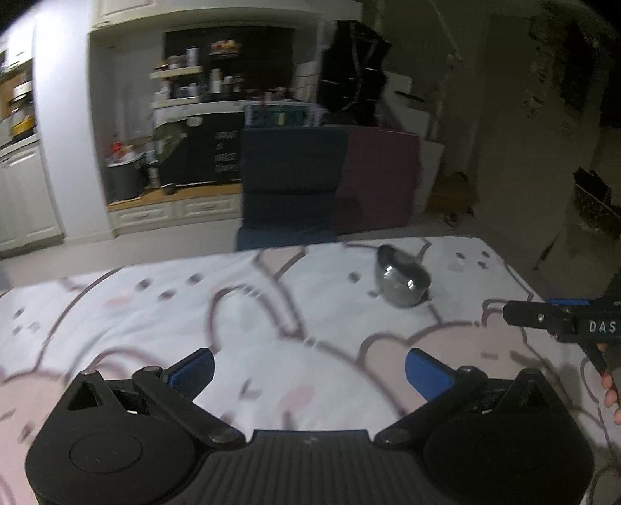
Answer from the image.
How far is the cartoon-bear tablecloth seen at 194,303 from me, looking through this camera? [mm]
About 397 millimetres.
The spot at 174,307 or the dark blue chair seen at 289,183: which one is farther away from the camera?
The dark blue chair seen at 289,183.
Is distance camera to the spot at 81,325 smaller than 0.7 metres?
Yes.
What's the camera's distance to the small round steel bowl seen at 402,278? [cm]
About 42.7 centimetres.
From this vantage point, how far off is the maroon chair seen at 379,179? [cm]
About 187.1 centimetres.
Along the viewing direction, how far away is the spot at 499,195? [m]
About 2.224 metres.
